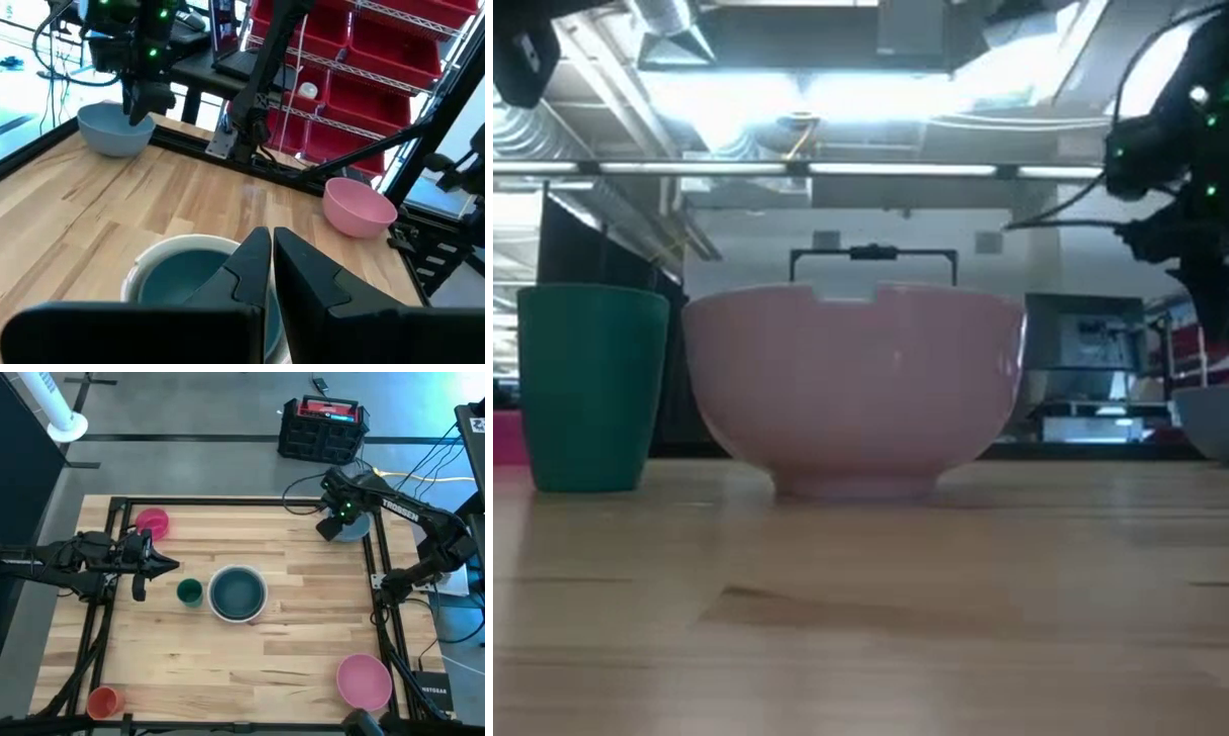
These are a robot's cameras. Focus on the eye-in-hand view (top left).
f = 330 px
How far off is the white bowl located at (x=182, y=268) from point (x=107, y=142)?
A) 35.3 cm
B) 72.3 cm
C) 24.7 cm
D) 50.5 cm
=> A
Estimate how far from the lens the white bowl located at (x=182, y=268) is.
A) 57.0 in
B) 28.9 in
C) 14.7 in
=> C
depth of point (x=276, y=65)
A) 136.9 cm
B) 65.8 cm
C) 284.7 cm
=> B
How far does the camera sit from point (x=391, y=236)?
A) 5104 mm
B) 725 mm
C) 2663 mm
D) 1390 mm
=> B
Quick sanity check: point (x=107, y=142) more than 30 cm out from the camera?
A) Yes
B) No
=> A
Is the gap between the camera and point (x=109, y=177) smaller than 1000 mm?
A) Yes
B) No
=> A
